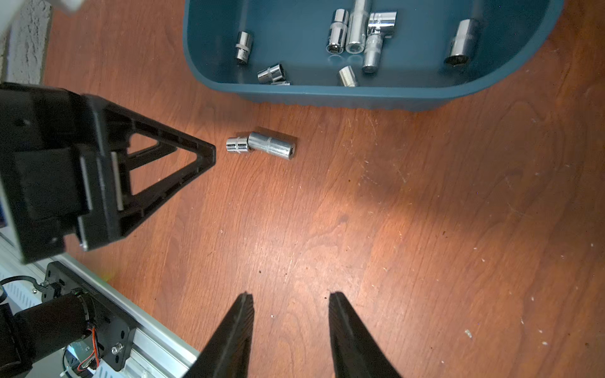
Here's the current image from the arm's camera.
1. what's the forward distance to the shallow teal-blue plastic storage box at column 211, row 34 from the fingertips along the tool axis
Reply in plain English.
179 millimeters more.
2. Is the long chrome cylindrical socket at column 269, row 145 still farther away than 400 millimeters along the line the tool tip is pointing? (yes/no)
no
3. Please state the horizontal and vertical adjustment that aligns the gripper's axis with the long chrome cylindrical socket at column 269, row 145. Reply in plain English.
27 millimeters left and 28 millimeters up, roughly.
4. How far does the shallow teal-blue plastic storage box at column 211, row 34 sit to either side of the jaws? Reply in plain English.
Roughly 82 millimeters left.
